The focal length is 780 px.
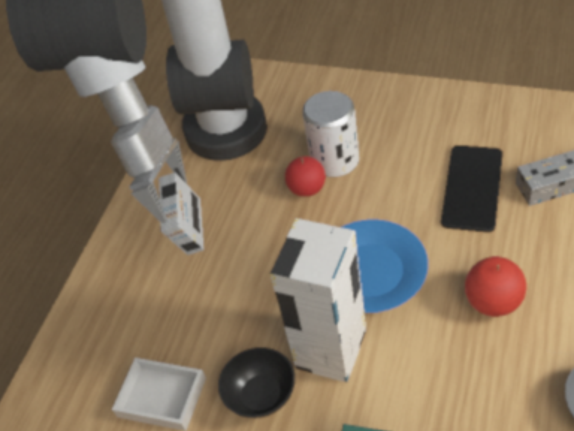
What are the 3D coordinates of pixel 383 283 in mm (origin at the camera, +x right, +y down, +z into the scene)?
(129, 91, 1035)

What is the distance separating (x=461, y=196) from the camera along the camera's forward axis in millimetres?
1106

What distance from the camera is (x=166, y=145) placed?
90.7cm

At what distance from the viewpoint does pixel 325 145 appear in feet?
3.68

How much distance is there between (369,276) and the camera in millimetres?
1046

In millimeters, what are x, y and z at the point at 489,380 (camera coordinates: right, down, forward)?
(246, 201, 927)

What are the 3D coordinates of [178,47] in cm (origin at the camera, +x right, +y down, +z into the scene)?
(-14.9, -23.3, 111.4)

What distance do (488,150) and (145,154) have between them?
1.783 ft

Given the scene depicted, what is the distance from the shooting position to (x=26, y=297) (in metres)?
1.89

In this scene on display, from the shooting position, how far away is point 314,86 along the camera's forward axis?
1.31m

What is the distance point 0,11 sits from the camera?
2.66 metres

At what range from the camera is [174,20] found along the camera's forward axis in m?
1.08

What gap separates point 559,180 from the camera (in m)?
1.06
